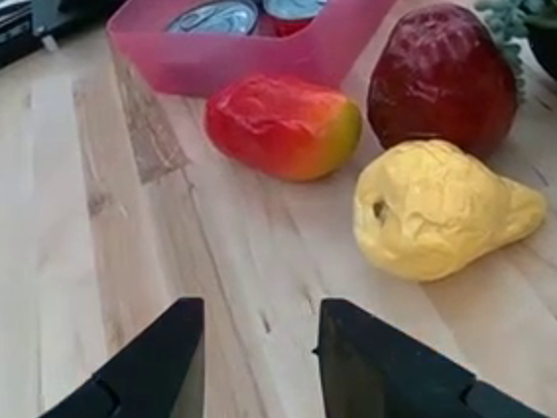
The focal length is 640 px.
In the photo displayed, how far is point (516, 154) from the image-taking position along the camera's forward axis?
38.0cm

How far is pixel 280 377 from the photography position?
1.064 ft

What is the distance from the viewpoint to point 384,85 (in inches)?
13.99

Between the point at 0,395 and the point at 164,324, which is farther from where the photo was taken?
the point at 0,395

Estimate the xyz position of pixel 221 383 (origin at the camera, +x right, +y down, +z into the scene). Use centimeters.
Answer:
(-3.0, 9.1, 33.2)

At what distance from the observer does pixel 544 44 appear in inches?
14.38

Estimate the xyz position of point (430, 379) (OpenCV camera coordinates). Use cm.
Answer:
(1.7, 2.0, 7.7)

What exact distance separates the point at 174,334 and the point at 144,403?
0.020 meters

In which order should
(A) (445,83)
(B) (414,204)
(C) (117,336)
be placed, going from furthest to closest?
(C) (117,336) → (A) (445,83) → (B) (414,204)

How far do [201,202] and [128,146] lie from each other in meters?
0.102

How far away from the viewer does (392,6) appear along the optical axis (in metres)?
0.514

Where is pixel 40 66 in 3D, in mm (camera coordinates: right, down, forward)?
(-244, -146, 632)

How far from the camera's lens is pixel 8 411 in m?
0.355

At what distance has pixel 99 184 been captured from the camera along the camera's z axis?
0.474 metres

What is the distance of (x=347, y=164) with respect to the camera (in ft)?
1.352

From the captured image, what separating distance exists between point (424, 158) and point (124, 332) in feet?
0.642

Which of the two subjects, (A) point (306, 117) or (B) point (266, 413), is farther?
(A) point (306, 117)

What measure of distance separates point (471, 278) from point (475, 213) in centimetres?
5.2

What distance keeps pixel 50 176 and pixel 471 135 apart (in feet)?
1.053

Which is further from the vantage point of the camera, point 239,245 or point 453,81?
point 239,245

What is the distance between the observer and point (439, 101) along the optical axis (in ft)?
1.112

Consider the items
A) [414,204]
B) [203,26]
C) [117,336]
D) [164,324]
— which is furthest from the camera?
[203,26]

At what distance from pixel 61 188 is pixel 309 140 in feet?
0.713
